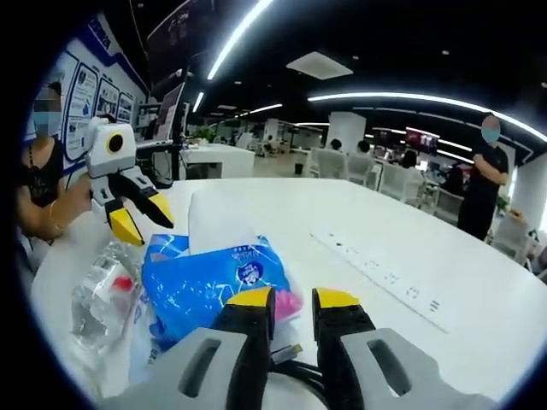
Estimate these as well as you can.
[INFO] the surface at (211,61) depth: 2729 millimeters
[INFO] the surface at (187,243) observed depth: 136 millimeters
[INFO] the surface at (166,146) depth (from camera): 577 millimeters
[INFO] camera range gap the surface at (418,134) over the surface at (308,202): 1801 millimeters
